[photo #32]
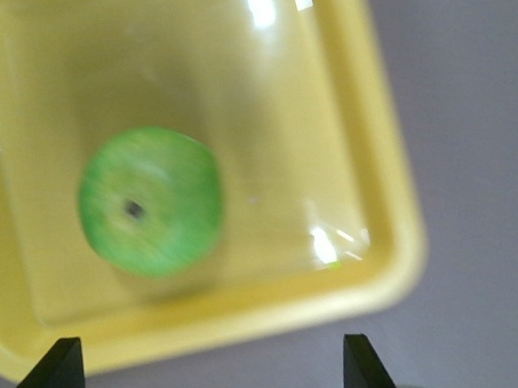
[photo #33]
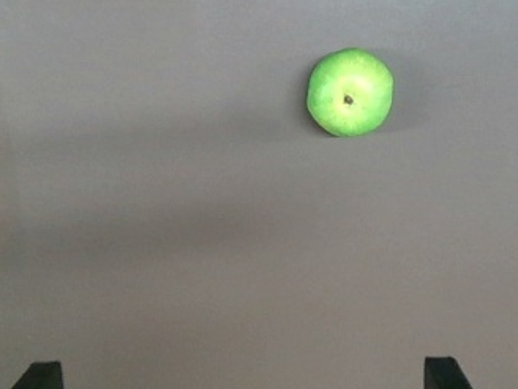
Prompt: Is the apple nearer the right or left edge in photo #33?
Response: right

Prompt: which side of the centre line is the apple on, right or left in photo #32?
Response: left

